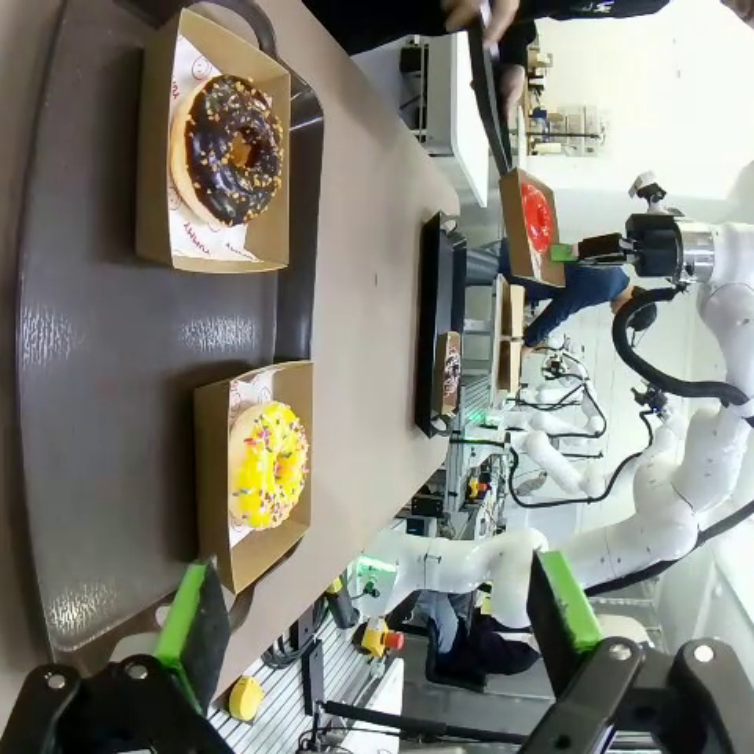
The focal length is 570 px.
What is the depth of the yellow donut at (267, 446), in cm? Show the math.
True size ~ 8.7 cm
Opposite edges: (267, 404), (267, 527)
Apparent size = 527 - 404 = 123 px
Depth = focal length * true size / apparent size = 570 * 8.7 / 123 = 40.3 cm
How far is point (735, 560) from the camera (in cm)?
307.2
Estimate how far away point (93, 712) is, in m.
0.081
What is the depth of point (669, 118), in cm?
370.2
